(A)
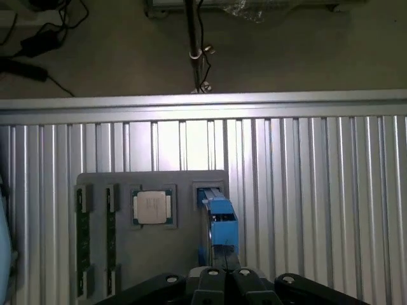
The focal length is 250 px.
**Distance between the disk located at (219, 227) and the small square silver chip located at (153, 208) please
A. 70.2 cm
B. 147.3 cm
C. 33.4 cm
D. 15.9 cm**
D

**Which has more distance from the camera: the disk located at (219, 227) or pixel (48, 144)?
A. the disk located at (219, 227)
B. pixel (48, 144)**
B

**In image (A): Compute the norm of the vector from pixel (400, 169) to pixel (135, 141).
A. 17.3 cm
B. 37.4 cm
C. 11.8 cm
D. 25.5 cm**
B

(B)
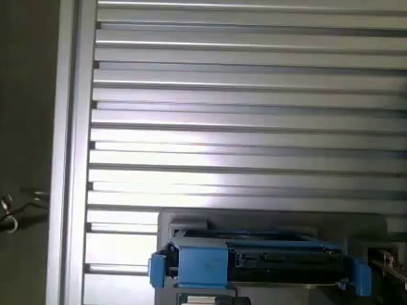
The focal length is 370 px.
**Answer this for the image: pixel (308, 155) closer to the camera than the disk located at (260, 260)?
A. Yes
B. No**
B

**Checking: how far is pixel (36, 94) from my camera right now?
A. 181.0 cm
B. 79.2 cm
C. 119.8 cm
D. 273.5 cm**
C

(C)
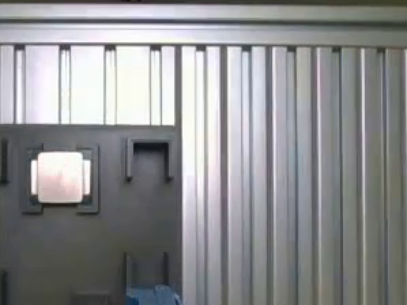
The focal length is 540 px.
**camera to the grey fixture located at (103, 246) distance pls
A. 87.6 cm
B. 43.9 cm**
B

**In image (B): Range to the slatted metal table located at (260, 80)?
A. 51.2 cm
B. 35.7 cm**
B

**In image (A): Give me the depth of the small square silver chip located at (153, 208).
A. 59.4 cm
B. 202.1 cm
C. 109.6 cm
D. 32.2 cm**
D

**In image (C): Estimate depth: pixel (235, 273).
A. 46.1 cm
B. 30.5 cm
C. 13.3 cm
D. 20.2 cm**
A

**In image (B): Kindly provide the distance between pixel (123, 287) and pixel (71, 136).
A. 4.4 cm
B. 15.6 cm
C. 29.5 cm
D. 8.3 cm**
B

